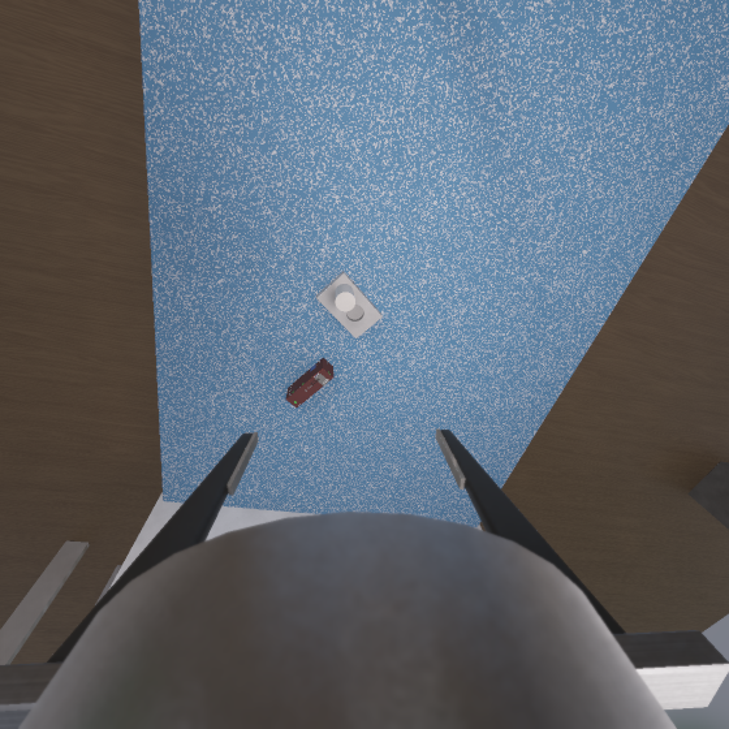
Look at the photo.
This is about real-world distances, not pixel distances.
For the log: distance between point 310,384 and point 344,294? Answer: 170 mm
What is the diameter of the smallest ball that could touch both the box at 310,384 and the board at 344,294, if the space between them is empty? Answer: 68 mm
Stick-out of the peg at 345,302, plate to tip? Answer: 44 mm
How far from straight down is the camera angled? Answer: 29°
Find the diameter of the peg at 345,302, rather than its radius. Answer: 28 mm
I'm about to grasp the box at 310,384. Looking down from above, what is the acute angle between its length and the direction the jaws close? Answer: 42°
